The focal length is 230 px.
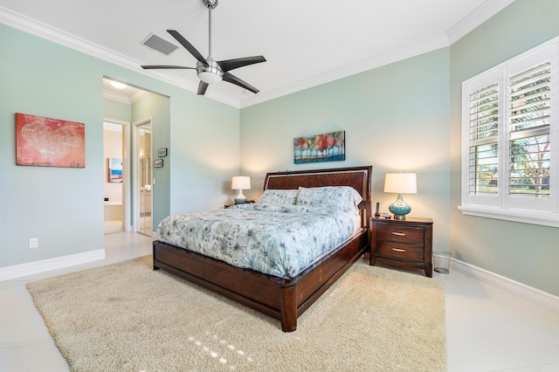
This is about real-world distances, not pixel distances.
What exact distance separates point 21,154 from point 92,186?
2.53ft

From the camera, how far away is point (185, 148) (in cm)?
430

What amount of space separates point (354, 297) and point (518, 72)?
266 cm

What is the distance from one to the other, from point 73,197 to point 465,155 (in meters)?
5.01

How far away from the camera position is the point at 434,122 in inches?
118

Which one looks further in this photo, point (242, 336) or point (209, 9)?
point (209, 9)

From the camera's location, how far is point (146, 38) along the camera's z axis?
2.96 metres

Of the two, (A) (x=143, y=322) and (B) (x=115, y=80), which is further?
(B) (x=115, y=80)

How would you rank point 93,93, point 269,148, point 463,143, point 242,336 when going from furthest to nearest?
point 269,148
point 93,93
point 463,143
point 242,336

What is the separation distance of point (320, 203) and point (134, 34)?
3.28 metres

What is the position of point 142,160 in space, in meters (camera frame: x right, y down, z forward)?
(-3.15, -0.59, 5.24)

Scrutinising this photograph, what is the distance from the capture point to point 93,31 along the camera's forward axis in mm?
2855

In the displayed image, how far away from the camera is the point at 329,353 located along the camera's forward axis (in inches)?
56.6

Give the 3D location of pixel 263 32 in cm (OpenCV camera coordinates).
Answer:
(-20, -193, 286)

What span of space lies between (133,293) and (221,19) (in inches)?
121

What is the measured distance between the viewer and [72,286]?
2.35 metres

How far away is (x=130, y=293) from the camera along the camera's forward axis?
2211mm

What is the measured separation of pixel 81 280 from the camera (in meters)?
2.49

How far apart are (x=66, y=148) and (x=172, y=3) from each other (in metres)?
2.26

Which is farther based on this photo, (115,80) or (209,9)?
(115,80)

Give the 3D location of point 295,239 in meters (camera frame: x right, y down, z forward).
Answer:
(0.13, 0.43, 1.83)

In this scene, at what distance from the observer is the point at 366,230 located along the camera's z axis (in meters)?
3.17

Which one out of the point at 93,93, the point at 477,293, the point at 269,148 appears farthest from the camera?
the point at 269,148
